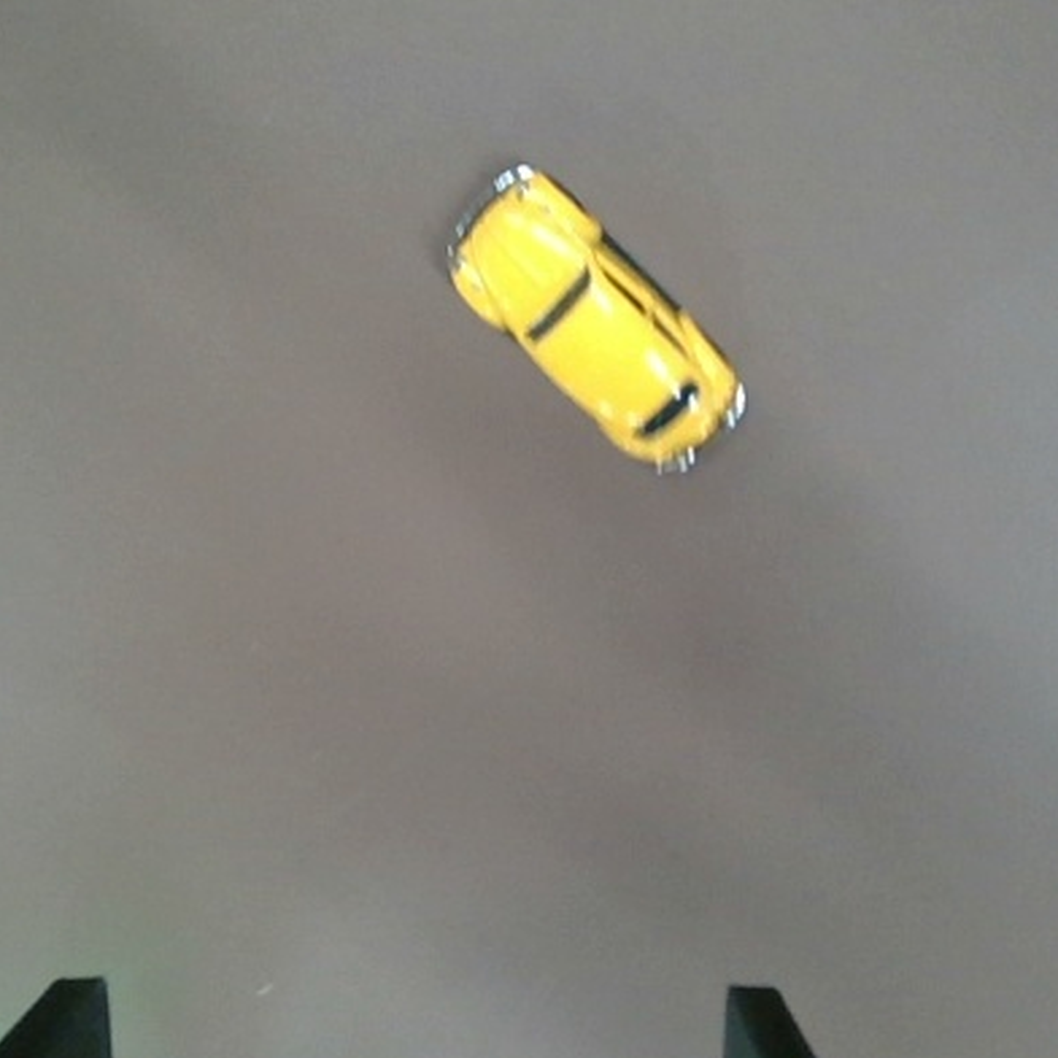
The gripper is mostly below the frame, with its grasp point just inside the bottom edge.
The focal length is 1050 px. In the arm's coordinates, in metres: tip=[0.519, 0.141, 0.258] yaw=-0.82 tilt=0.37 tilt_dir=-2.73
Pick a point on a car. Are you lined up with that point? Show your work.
Car: pixel (533, 260)
Going straight down, the gripper lands at: (544, 480)
Offset right in the image ≈ -0.002 m
Offset up in the image ≈ 0.083 m
Image right, in the arm's axes = (cos(yaw), sin(yaw)) = (cos(-0.82), sin(-0.82)) = (0.682, -0.731)
Image up, in the arm's axes = (-sin(yaw), cos(yaw)) = (0.731, 0.682)
Move = offset right × image right + offset up × image up = -0.002 × (0.682, -0.731) + 0.083 × (0.731, 0.682) = (0.059, 0.058) m
Goal = tip + move = (0.519, 0.141) + (0.059, 0.058) = (0.578, 0.199) m
Distance to move = √(0.059² + 0.058²) = 0.083 m
Lined up (within 0.02 m)? 0.083 ≥ 0.02, so no
